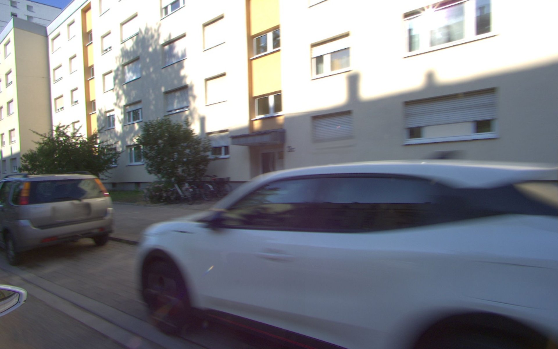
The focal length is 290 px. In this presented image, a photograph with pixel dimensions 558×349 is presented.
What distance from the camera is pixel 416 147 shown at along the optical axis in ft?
30.4

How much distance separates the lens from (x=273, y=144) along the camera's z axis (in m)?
13.2

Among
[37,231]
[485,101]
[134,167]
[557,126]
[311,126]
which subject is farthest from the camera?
[134,167]

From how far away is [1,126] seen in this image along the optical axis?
3165 cm

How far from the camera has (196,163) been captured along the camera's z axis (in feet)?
44.6

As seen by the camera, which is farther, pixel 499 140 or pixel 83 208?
pixel 499 140

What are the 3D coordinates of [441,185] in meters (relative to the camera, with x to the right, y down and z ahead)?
(0.89, 0.03, 1.58)

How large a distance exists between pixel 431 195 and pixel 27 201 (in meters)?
6.17

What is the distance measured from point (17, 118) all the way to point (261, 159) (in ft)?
93.1

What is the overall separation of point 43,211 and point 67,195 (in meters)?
0.76

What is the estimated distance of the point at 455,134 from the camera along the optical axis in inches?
361

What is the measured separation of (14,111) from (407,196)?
3888 centimetres

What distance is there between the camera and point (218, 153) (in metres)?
14.3

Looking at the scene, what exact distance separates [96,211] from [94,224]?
0.24m

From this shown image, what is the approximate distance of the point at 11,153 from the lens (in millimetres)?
29416

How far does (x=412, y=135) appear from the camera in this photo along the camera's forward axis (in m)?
9.93

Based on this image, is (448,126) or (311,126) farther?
(311,126)

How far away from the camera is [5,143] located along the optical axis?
31.6 metres

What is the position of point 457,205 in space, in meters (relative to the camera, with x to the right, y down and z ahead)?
(0.97, 0.13, 1.56)

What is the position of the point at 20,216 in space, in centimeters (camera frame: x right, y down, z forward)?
(-431, 58, 475)

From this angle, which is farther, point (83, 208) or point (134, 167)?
point (134, 167)

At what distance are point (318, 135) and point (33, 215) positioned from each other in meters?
9.13

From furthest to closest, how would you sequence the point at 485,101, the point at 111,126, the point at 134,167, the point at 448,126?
the point at 111,126 → the point at 134,167 → the point at 448,126 → the point at 485,101
